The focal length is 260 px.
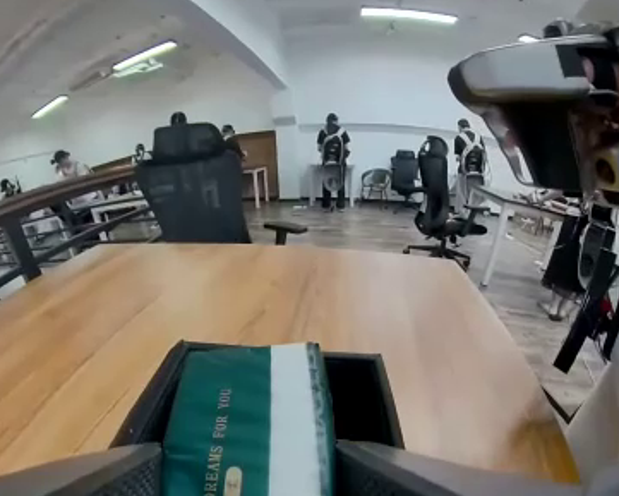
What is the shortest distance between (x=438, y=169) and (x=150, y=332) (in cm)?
242.9

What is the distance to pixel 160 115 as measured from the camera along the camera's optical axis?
4598 millimetres

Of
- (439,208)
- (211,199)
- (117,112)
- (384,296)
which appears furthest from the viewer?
(117,112)

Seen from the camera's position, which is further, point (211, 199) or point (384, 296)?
point (211, 199)

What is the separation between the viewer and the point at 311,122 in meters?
4.769

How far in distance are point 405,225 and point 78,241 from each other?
152.70 inches

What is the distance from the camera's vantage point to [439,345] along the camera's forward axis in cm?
29.6

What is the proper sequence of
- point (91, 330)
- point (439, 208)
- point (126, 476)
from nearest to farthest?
point (126, 476), point (91, 330), point (439, 208)

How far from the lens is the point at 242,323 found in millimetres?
310

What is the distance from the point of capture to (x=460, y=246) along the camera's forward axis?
10.159 feet

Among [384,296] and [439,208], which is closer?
[384,296]

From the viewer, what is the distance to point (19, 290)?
0.388 metres

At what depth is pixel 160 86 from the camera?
441.1 centimetres

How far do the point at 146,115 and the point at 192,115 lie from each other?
94.7cm

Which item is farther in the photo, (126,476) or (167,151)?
(167,151)

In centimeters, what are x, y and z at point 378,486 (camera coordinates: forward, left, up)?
(5.7, -2.5, -6.8)

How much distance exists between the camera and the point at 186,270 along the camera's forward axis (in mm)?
471

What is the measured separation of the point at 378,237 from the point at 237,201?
2.377 meters

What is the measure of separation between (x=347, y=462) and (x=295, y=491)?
1.8 cm

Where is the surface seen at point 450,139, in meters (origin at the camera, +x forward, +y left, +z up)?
(4.680, -2.547, 2.016)

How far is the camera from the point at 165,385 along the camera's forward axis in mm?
109

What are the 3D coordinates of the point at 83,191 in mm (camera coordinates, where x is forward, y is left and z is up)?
(813, 865, 287)

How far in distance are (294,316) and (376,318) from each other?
11.1 cm
